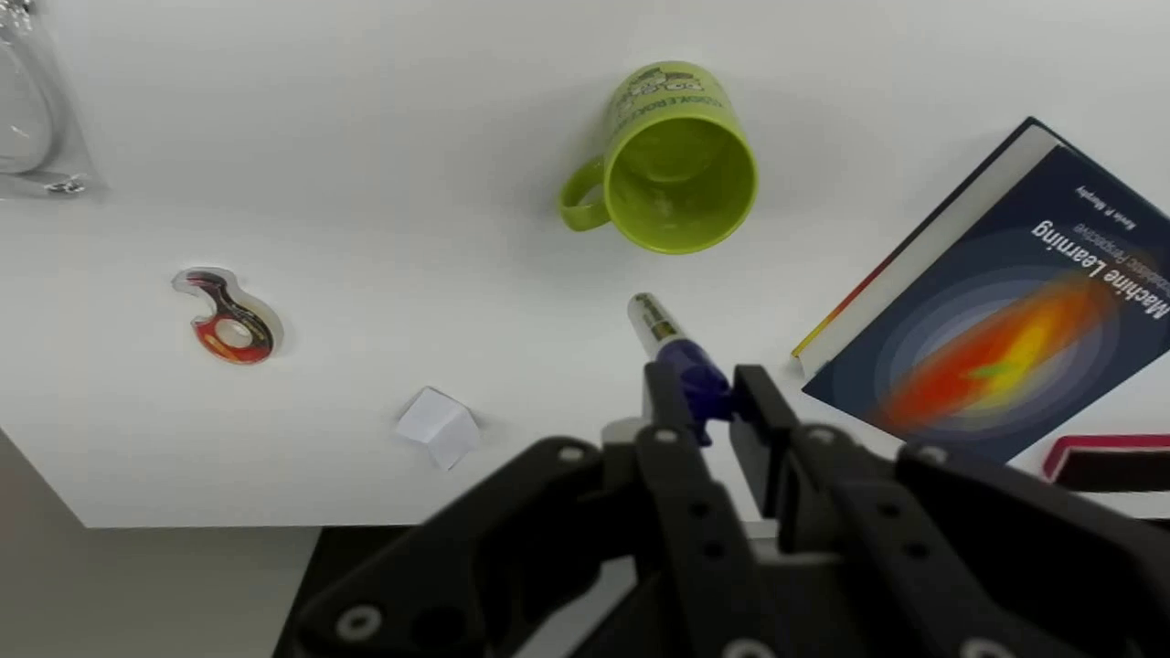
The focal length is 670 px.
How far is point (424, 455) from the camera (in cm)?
67.5
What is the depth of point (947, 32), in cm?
41.4
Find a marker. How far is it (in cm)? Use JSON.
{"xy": [688, 355], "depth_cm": 18.9}
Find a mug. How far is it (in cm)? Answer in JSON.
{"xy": [672, 172], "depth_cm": 46.0}
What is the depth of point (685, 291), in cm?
54.1
